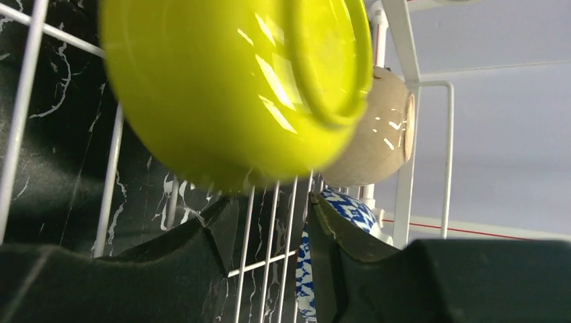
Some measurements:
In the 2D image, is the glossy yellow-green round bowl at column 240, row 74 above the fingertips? Yes.
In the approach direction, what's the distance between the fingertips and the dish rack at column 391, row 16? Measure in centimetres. 12.4 centimetres ahead.
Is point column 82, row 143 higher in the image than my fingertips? Yes.
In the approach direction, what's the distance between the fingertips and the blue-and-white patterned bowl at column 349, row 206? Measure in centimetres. 4.3 centimetres ahead.
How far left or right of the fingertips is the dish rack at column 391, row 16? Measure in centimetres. It's 8.2 centimetres right.
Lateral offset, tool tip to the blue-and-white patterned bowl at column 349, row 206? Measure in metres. 0.060 metres right, more or less.
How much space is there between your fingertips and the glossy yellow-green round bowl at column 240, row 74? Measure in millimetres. Estimated at 81 millimetres.
